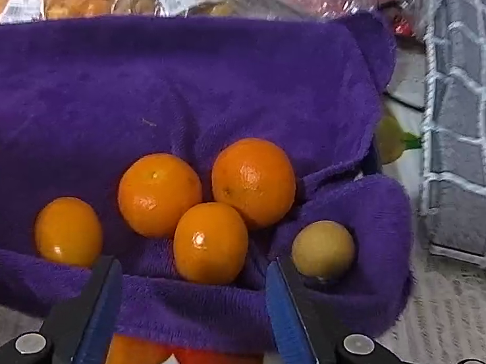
Question: Which is narrower in reality: the yellowish fruit at x=323, y=249 or the orange at x=159, y=186?
Answer: the yellowish fruit

Question: Which side of the image would the yellowish fruit at x=323, y=249 move toward on its way to the orange at x=159, y=186, the left or the right?
Answer: left

Question: Which direction on screen, down or up, brings the orange at x=159, y=186 to the yellowish fruit at x=323, y=249?
Answer: down

